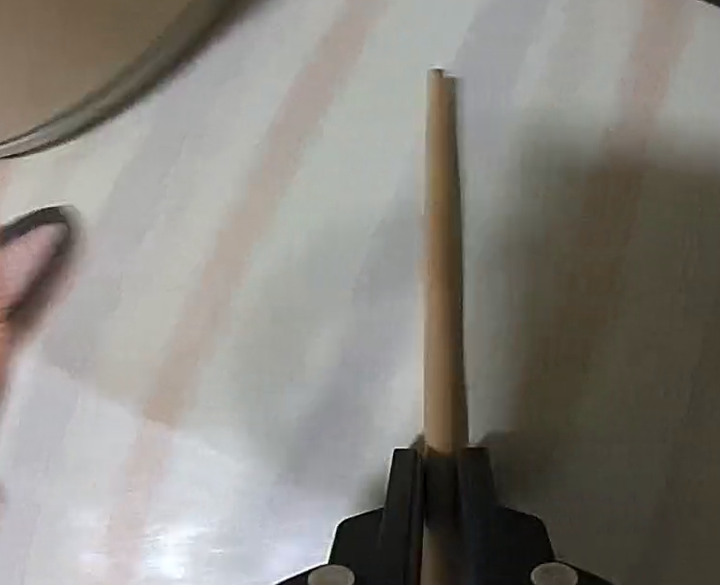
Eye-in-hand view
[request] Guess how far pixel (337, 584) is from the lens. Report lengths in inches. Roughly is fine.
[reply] Roughly 3 in from the viewpoint.
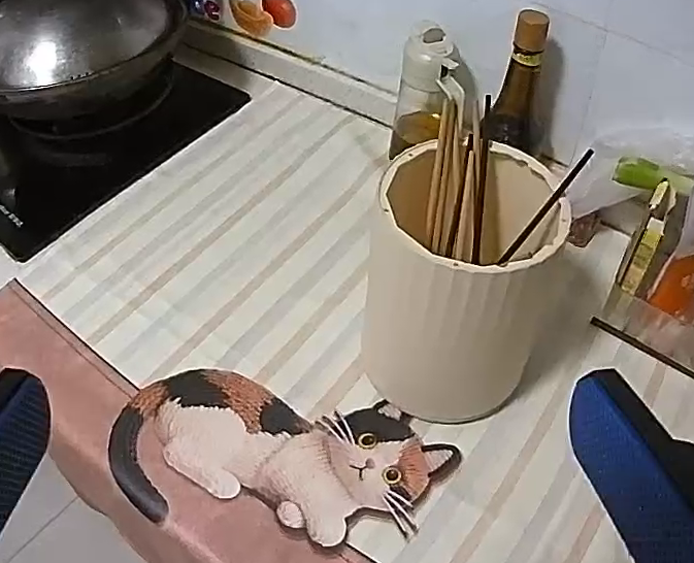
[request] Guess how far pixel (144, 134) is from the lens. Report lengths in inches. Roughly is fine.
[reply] Roughly 30 in from the viewpoint.
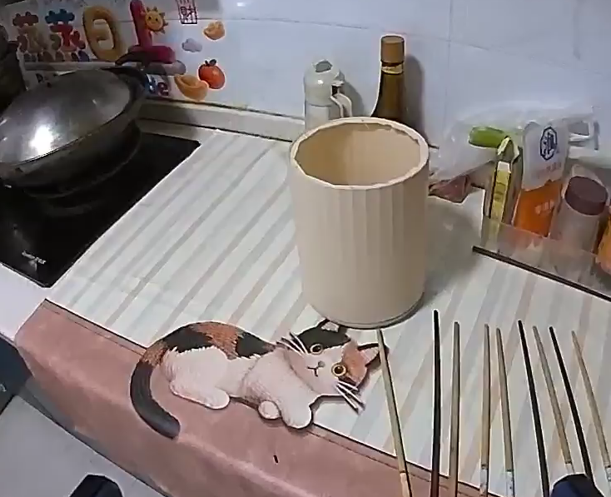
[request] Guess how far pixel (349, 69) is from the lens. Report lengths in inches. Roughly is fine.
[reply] Roughly 29 in from the viewpoint.
